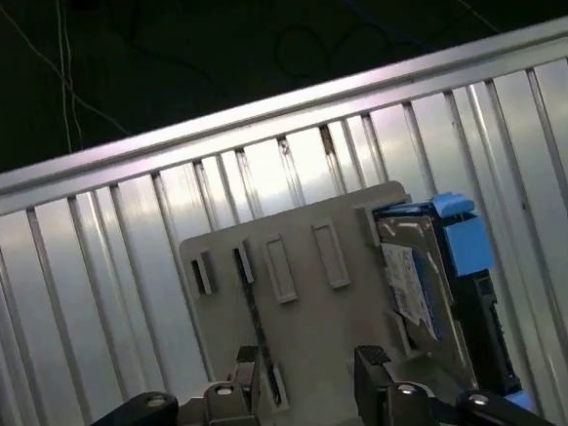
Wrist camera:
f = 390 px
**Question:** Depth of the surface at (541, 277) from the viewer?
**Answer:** ~34.9cm

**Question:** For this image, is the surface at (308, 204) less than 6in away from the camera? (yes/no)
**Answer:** no

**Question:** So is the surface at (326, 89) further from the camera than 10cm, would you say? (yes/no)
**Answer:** yes

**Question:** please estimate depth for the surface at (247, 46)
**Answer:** ~118.3cm

